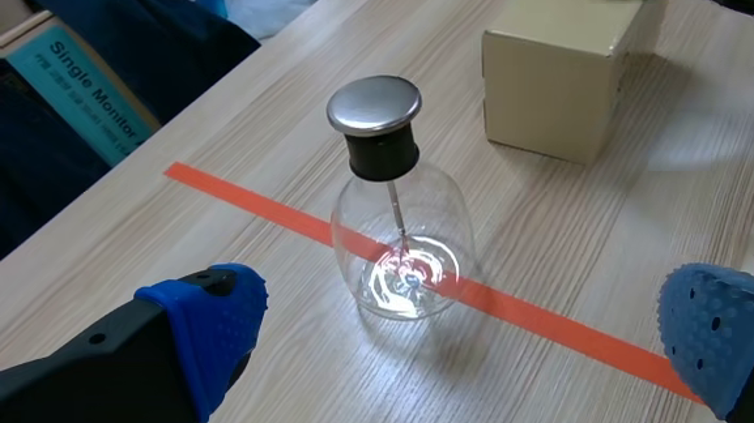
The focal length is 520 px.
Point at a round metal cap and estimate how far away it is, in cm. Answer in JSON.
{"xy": [375, 105], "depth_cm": 25.9}
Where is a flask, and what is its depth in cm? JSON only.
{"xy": [401, 234], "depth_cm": 30.8}
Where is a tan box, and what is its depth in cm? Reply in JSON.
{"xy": [556, 51], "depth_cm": 36.2}
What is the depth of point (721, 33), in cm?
50.5
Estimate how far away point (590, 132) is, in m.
0.40
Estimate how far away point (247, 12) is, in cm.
217.7
